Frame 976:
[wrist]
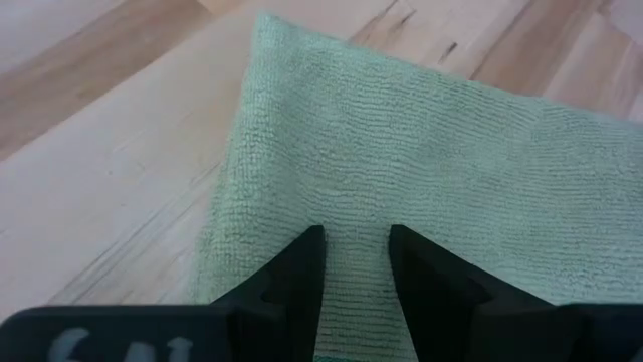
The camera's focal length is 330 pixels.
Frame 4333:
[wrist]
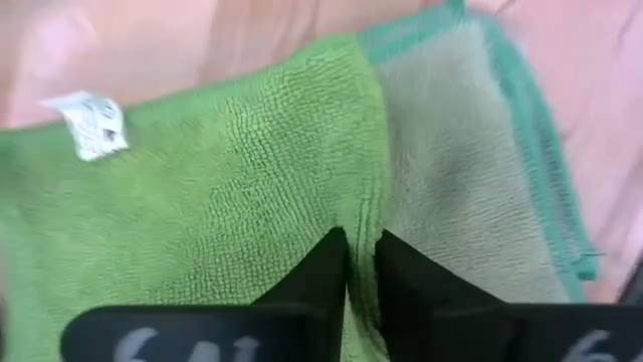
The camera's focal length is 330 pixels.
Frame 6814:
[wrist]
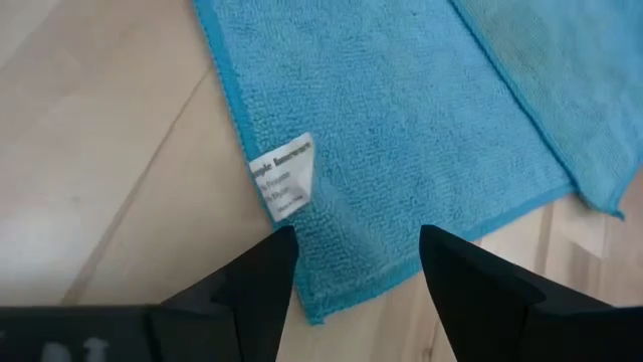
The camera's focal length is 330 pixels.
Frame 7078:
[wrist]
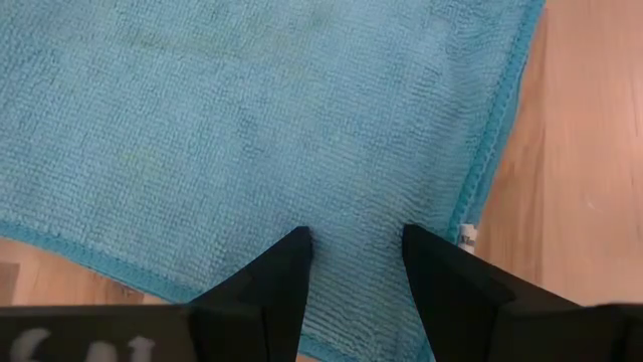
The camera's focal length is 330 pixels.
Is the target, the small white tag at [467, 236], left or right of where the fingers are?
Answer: right
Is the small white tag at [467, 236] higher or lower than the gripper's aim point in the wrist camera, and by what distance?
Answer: 3 mm up
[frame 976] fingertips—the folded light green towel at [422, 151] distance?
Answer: 45 mm
